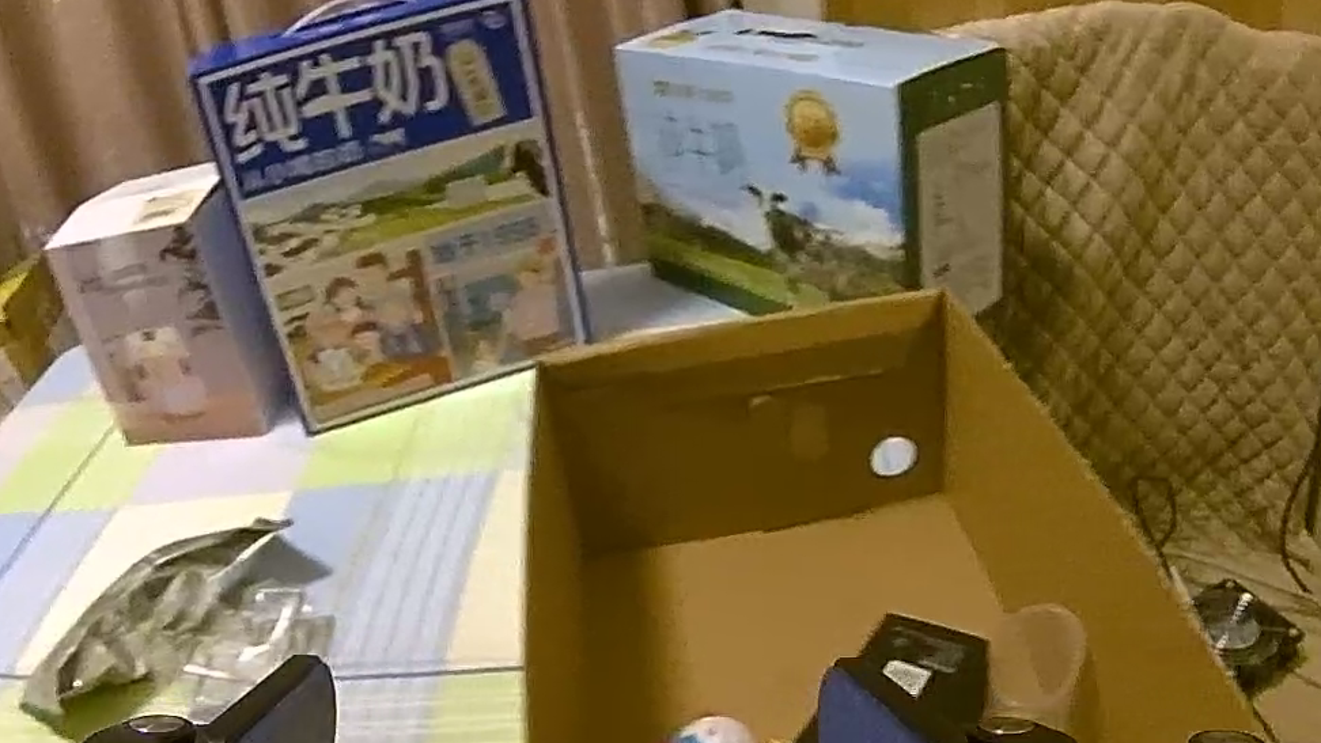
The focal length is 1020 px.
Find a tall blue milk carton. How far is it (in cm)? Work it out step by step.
Pixel: (378, 139)
Endpoints: (248, 243), (552, 145)
Size in pixels = √((552 - 248)² + (243 - 145)²) = 319 px
Real size ≈ 21.8 cm
Depth = focal length · real size / size in pixels = 1020 · 21.8 / 319 = 69.7 cm
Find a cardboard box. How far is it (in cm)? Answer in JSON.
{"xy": [809, 163], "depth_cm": 64.7}
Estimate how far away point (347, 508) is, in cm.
65.8
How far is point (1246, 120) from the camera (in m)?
0.708
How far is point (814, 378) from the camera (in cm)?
51.1
